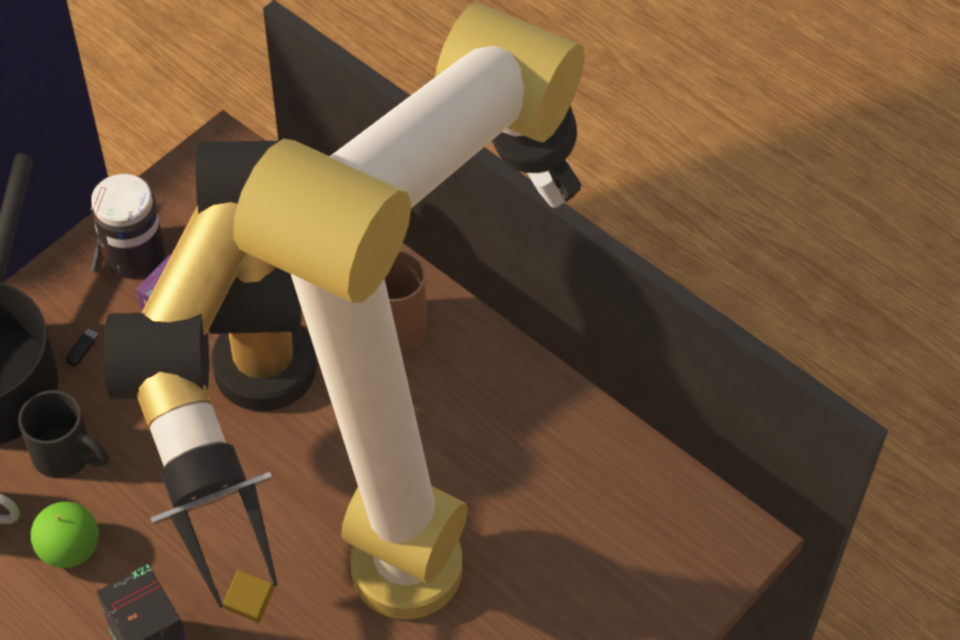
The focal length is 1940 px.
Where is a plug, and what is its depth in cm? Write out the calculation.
Location: (81, 348)
Opposite edges: (69, 363), (93, 331)
Span in pixels = sqrt((93 - 69)^2 + (363 - 331)^2) = 40 px
Real span: about 4.8 cm
Distance = focal length * real span / span in pixels = 1940 * 4.8 / 40 = 232.8 cm
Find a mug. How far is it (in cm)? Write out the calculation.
Location: (58, 435)
Opposite edges: (45, 391), (75, 473)
Span in pixels = sqrt((75 - 45)^2 + (473 - 391)^2) = 87 px
Real span: about 10.0 cm
Distance = focal length * real span / span in pixels = 1940 * 10.0 / 87 = 223.0 cm
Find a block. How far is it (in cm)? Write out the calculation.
Location: (248, 596)
Opposite edges: (240, 615), (256, 577)
Span in pixels = sqrt((256 - 240)^2 + (615 - 577)^2) = 41 px
Real span: about 4.1 cm
Distance = focal length * real span / span in pixels = 1940 * 4.1 / 41 = 194.0 cm
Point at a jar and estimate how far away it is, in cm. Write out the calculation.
Location: (128, 225)
Opposite edges: (115, 175), (140, 276)
Span in pixels = sqrt((140 - 115)^2 + (276 - 175)^2) = 104 px
Real span: about 13.0 cm
Distance = focal length * real span / span in pixels = 1940 * 13.0 / 104 = 242.5 cm
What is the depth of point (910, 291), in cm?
347.6
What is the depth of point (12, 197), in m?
2.273
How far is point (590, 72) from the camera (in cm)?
375.7
